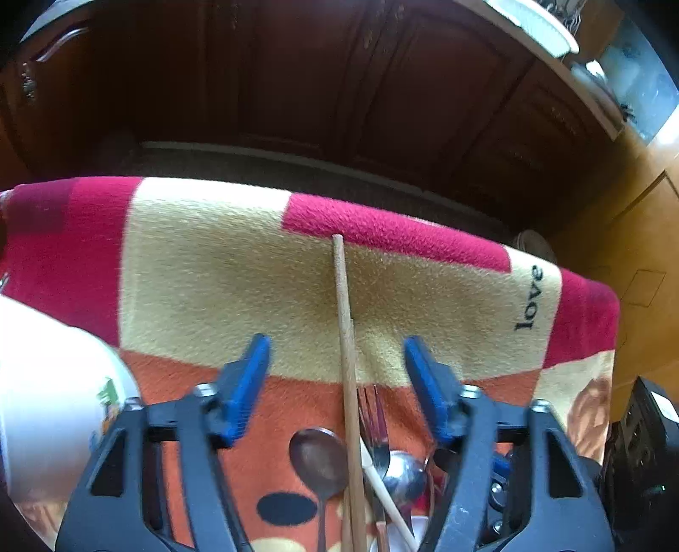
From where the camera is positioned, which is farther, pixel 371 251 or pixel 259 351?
pixel 371 251

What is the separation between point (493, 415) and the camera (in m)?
0.063

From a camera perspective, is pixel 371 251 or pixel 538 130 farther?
pixel 538 130

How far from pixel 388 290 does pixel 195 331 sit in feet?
0.375

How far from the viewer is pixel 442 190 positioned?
0.929 m

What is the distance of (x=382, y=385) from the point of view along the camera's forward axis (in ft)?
0.502

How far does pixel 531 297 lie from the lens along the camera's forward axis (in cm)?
17.0

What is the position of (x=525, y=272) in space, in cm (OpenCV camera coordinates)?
(15.0, -0.5, 16.8)

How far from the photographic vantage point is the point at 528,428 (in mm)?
57

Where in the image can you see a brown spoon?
[318,459]

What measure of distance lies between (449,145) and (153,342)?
913 mm

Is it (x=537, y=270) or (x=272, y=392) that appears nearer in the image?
(x=272, y=392)

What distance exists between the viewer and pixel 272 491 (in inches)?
4.58

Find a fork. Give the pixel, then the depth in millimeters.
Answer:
[376, 421], 147 millimeters

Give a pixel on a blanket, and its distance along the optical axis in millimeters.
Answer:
(221,272), 132 millimeters

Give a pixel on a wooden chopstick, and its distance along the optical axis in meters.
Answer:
(346, 331), 0.131 meters

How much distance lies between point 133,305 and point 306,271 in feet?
0.357

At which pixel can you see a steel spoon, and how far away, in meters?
(405,471), 0.133 meters

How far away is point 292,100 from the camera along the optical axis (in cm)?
65.1

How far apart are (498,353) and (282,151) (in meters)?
0.897

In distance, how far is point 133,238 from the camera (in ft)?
0.384

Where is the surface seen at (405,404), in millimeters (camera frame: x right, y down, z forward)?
(45, 83, 153)
